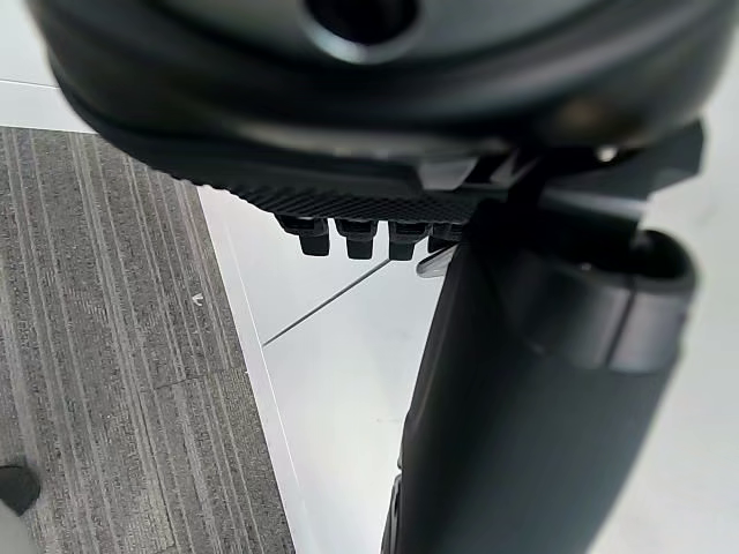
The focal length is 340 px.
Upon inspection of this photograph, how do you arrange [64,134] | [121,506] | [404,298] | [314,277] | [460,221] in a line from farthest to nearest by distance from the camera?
[64,134]
[121,506]
[314,277]
[404,298]
[460,221]

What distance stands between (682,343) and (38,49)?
0.704 m

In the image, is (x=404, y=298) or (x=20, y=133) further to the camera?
(x=20, y=133)

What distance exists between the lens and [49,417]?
44.6 centimetres

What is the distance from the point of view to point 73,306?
0.494 meters

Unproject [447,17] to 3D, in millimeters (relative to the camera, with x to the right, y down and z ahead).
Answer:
(8, -33, 41)

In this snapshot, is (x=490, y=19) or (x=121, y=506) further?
(x=121, y=506)

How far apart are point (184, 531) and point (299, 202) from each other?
24.24 inches

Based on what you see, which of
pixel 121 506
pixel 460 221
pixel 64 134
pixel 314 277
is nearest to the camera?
pixel 460 221

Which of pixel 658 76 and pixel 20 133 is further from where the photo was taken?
pixel 20 133

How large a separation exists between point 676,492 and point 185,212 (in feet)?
2.350

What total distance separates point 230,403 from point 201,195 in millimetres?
369

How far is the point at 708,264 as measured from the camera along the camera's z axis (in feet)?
0.419

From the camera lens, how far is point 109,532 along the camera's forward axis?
445mm

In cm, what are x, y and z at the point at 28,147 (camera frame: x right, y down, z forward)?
(-54.5, -22.5, 51.5)

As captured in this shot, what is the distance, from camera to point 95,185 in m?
0.554

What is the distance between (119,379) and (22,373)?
4.23 inches

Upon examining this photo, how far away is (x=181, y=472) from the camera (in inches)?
20.01

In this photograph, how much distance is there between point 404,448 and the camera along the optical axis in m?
0.065

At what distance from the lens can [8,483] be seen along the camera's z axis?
1.327 ft

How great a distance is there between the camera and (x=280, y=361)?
0.479m

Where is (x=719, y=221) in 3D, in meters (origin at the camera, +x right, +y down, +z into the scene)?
(0.121, -0.026, 0.123)

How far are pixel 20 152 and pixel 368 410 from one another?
65.1cm
